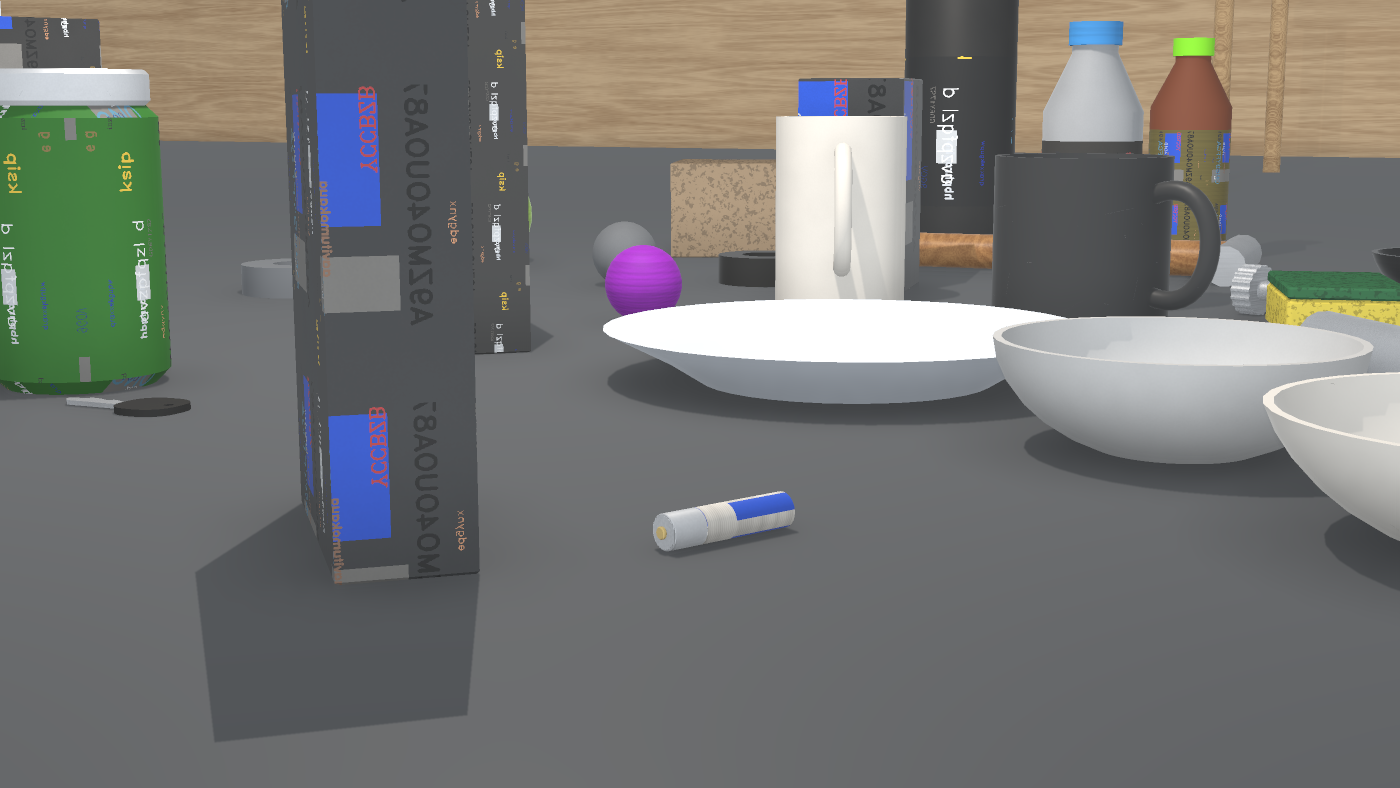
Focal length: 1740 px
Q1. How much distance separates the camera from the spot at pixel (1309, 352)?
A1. 63 cm

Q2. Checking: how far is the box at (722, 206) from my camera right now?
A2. 136 cm

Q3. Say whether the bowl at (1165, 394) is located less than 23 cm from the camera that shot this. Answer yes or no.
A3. No

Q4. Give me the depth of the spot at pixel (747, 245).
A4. 136 cm

